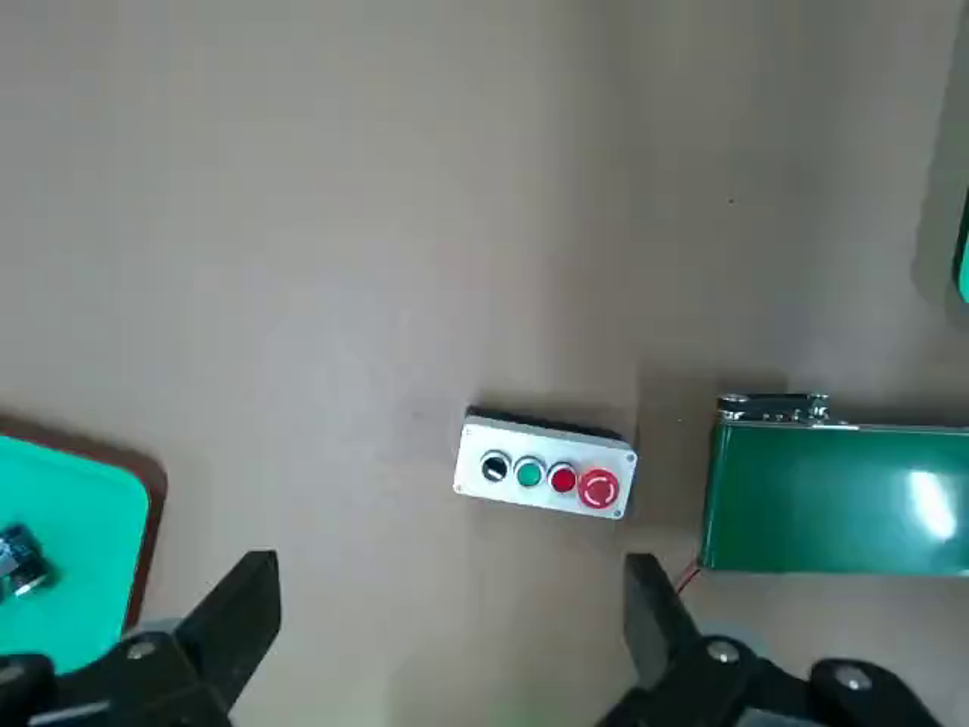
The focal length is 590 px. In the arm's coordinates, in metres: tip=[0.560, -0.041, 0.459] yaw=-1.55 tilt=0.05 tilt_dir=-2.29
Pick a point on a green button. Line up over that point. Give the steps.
Green button: at (530, 473)
Where the gripper would land: (471, 350)
Error right in the picture ≈ 0.055 m
Error up in the picture ≈ -0.108 m
Picture right, in the arm's axes = (cos(yaw), sin(yaw)) = (cos(-1.55), sin(-1.55)) = (0.021, -1.000)
Picture up, in the arm's axes = (-sin(yaw), cos(yaw)) = (1.000, 0.021)
Move = error right × picture right + error up × picture up = 0.055 × (0.021, -1.000) + (-0.108) × (1.000, 0.021) = (-0.107, -0.057) m
Goal = tip + move = (0.560, -0.041) + (-0.107, -0.057) = (0.453, -0.098) m
Length of the move = √((-0.107)² + (-0.057)²) = 0.121 m
Lined up before moving (within 0.02 m)? 0.121 ≥ 0.02, so no
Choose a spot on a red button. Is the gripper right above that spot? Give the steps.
Red button: at (597, 485)
Where the gripper would land: (471, 350)
Error right in the picture ≈ 0.117 m
Error up in the picture ≈ -0.118 m
Picture right, in the arm's axes = (cos(yaw), sin(yaw)) = (cos(-1.55), sin(-1.55)) = (0.021, -1.000)
Picture up, in the arm's axes = (-sin(yaw), cos(yaw)) = (1.000, 0.021)
Move = error right × picture right + error up × picture up = 0.117 × (0.021, -1.000) + (-0.118) × (1.000, 0.021) = (-0.116, -0.119) m
Goal = tip + move = (0.560, -0.041) + (-0.116, -0.119) = (0.444, -0.160) m
Length of the move = √((-0.116)² + (-0.119)²) = 0.166 m
Lined up (within 0.02 m)? 0.166 ≥ 0.02, so no
